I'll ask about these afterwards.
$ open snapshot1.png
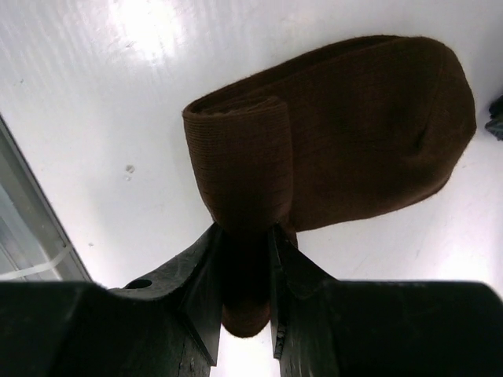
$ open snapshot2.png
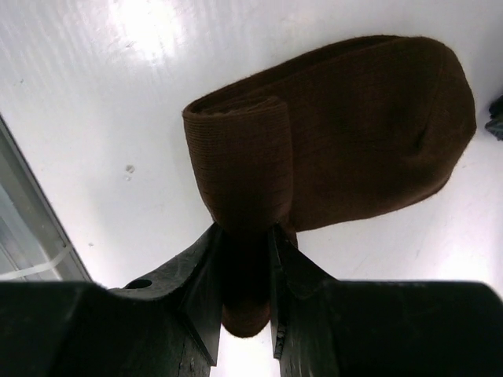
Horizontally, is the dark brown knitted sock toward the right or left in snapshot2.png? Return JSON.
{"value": "right"}
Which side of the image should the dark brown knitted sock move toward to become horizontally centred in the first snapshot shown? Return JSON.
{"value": "left"}
